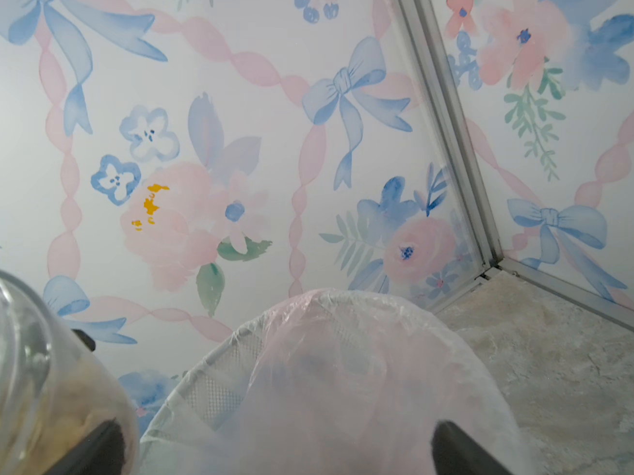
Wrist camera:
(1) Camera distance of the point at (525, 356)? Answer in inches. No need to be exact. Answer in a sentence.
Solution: From the viewpoint of this photo, the point at (525, 356) is 19 in away.
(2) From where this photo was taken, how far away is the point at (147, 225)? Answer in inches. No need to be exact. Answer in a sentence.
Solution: The depth of the point at (147, 225) is 18 in.
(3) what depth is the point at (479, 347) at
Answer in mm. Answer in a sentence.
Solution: The estimated depth of the point at (479, 347) from the camera is 508 mm.
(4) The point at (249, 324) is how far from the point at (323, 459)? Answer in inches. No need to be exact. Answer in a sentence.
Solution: The straight-line distance between the point at (323, 459) and the point at (249, 324) is 6 in.
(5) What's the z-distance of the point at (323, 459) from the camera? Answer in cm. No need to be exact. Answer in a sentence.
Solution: The estimated depth of the point at (323, 459) from the camera is 33 cm.
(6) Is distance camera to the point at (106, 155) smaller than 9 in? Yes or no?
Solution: no
